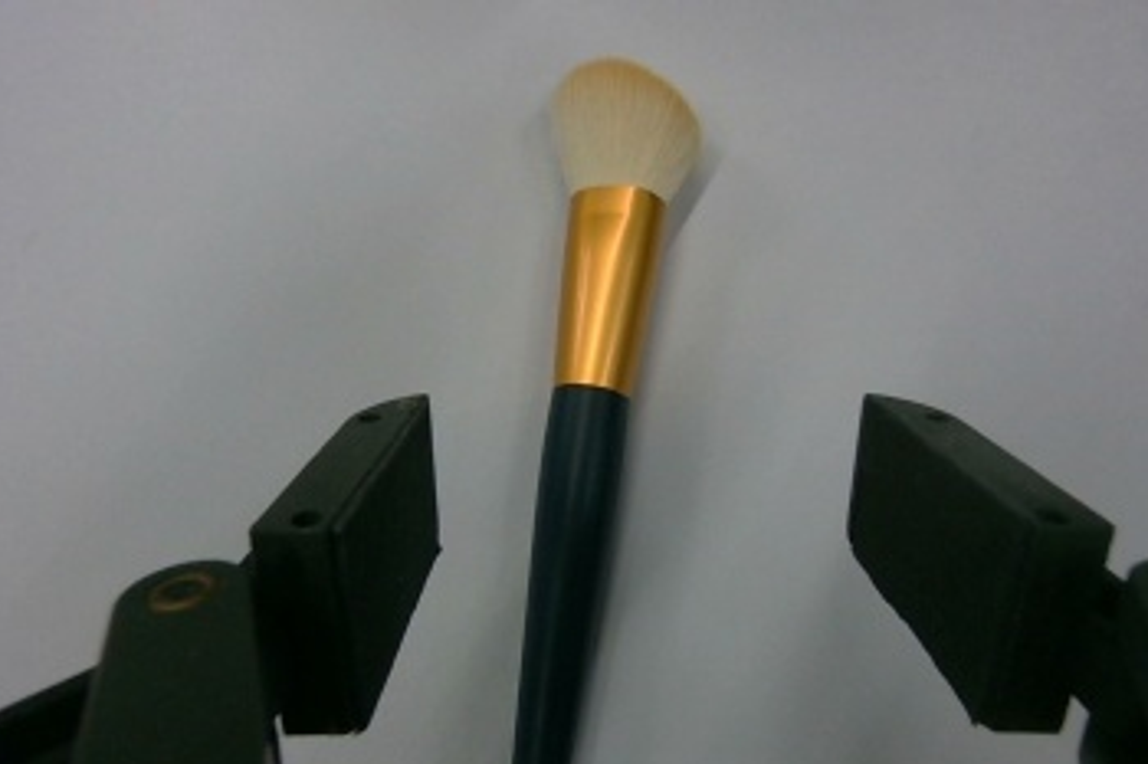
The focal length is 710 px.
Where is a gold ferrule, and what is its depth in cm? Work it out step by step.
Location: (618, 211)
Edges: (592, 383), (620, 189)
Size in the image = √((620 - 592)² + (383 - 189)²) = 196 px
True size ≈ 4.5 cm
Distance from the camera = focal length · true size / size in the image = 710 · 4.5 / 196 = 16.3 cm
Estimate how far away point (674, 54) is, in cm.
19.0
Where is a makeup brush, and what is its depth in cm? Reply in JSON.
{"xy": [628, 122], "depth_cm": 16.2}
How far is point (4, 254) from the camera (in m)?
0.18
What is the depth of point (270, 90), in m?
0.20
